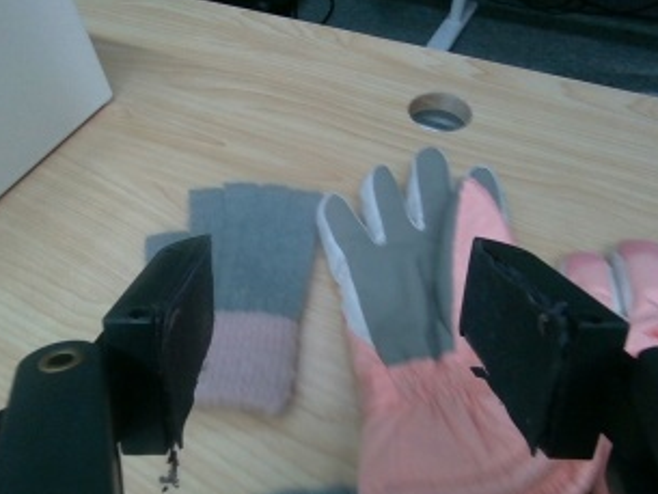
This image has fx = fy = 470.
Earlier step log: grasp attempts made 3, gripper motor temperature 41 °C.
Question: I want to know how far the pink cuff @ 251,365 is from the camera. (in centimetres) Number only.
Answer: 24.0

Question: Give the depth of the surface at 529,275 relative to the camera. (in centimetres) Number only.
Answer: 8.4

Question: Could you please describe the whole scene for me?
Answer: Several gloves in grey and pink lie on a light wood-grain desk, with the dark jaws of a gripper reaching in from the bottom left and right. A round hole is set into the desk near its far edge, and part of a plain white object shows at the upper left. Beyond the desk is a dark floor area.

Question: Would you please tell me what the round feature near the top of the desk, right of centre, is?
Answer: A round hole in the desk

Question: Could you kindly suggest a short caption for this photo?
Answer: Work gloves on a wooden desk

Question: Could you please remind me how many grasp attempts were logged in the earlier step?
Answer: The log recorded 3 grasp attempts.

Question: Determine whether the grey palm @ 402,305 is located at a distance greater than 59 centimetres from the camera.
Answer: No

